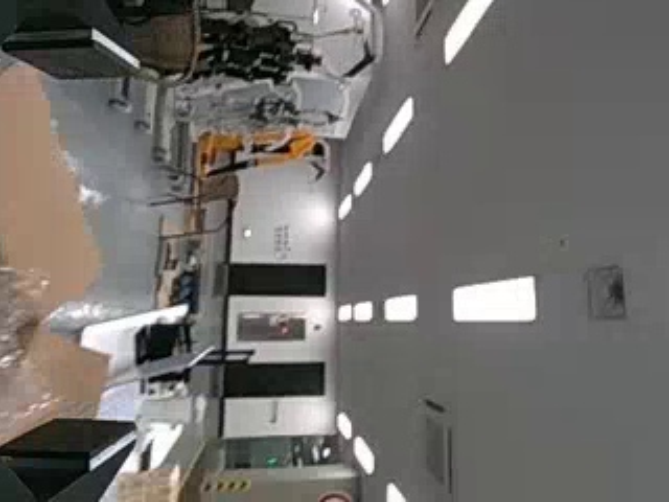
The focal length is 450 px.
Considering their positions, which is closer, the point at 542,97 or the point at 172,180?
the point at 542,97

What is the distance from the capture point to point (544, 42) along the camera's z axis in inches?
106.91

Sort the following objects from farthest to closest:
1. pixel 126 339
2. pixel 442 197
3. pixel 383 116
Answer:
pixel 383 116 → pixel 442 197 → pixel 126 339

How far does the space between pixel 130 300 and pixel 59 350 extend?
141.03 inches

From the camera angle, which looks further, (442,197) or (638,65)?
(442,197)

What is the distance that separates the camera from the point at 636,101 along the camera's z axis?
1974 mm

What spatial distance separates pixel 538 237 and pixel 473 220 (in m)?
0.937

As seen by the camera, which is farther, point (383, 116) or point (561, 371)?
point (383, 116)

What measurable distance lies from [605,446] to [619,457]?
0.092m

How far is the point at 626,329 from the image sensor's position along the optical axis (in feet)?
6.554

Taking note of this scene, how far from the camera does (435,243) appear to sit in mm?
4506

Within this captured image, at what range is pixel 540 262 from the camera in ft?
8.821

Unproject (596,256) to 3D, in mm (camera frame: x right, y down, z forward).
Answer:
(1323, 27, 2197)

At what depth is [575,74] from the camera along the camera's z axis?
240.3 centimetres

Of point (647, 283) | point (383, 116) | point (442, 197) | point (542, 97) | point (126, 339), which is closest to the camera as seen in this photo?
point (126, 339)

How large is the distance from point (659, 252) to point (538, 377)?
3.762ft

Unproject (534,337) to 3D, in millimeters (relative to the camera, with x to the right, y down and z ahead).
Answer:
(1238, 538, 2728)

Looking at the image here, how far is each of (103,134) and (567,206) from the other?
2.911 meters

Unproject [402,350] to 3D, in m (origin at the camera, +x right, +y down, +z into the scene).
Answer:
(0.839, 1.217, 5.504)

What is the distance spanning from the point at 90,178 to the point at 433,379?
11.121 feet

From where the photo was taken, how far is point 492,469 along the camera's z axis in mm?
3191

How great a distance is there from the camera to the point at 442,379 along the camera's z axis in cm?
420.5

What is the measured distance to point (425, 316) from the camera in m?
4.754
